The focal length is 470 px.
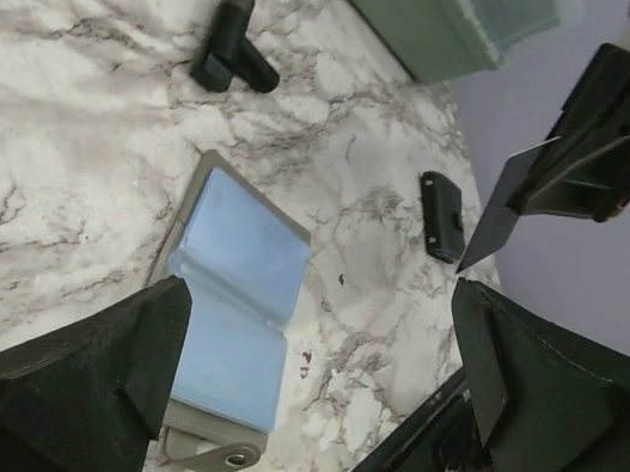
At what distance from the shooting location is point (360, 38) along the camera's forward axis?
0.524 metres

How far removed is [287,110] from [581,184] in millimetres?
225

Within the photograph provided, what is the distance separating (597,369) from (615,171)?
27.2 cm

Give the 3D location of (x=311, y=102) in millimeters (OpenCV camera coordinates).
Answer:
(-3, -118, 413)

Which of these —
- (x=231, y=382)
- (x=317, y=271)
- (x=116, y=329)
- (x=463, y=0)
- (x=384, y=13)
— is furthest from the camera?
(x=384, y=13)

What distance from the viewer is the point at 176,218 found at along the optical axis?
273 millimetres

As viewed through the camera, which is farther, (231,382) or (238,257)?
(238,257)

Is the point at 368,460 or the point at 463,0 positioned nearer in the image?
the point at 368,460

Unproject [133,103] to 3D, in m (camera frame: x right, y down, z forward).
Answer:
(-0.102, -0.074, 0.267)

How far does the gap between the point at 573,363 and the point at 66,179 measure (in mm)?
226

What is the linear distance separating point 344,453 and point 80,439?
29.0cm

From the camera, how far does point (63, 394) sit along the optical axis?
0.285ft

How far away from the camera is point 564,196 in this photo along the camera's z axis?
11.50 inches

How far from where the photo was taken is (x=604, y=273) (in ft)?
2.267

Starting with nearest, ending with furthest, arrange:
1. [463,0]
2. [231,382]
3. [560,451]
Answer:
[560,451] → [231,382] → [463,0]

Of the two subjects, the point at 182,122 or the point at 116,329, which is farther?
the point at 182,122

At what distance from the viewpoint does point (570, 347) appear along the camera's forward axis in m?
0.086

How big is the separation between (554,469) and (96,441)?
0.089 metres

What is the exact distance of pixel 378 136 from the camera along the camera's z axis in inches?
19.92

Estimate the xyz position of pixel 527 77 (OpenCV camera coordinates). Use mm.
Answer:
(341, -255, 726)

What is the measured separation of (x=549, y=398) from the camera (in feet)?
0.273

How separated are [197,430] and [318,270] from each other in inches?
6.16

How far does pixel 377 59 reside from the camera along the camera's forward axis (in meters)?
0.548
